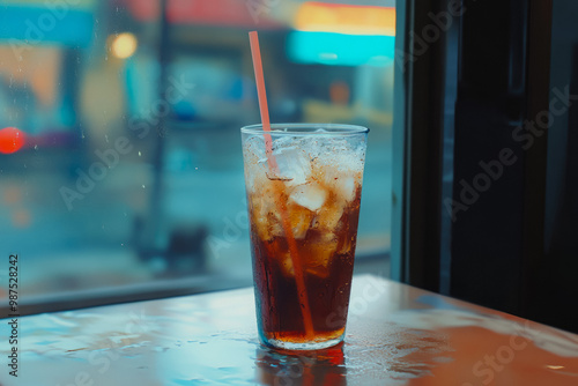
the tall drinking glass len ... 14.7 cm
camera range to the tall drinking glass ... 66.1 cm
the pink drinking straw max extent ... 20.7 cm
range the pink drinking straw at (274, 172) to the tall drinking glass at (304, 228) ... 4.1 cm
